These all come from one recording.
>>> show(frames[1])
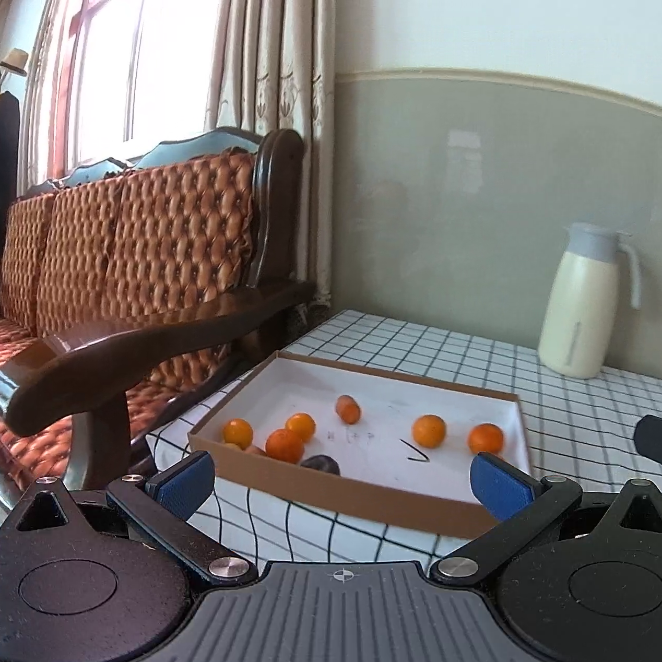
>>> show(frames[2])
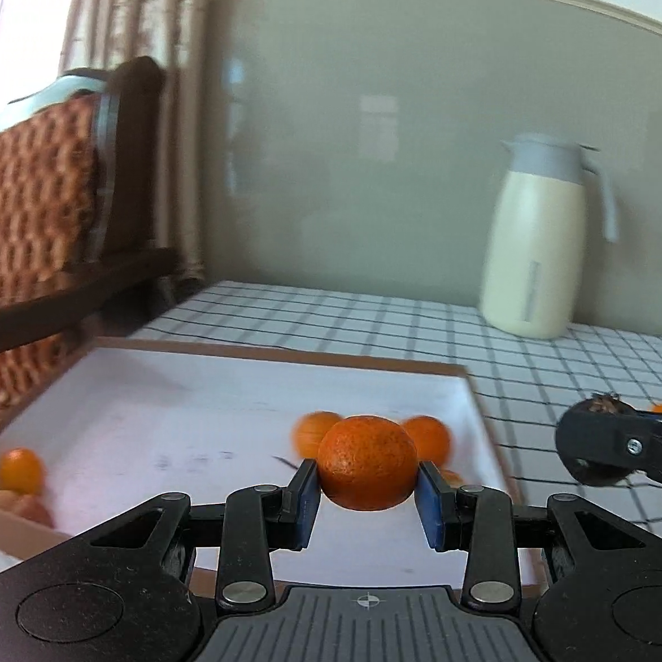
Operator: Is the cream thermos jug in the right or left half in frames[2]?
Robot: right
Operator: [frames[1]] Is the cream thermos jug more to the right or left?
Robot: right
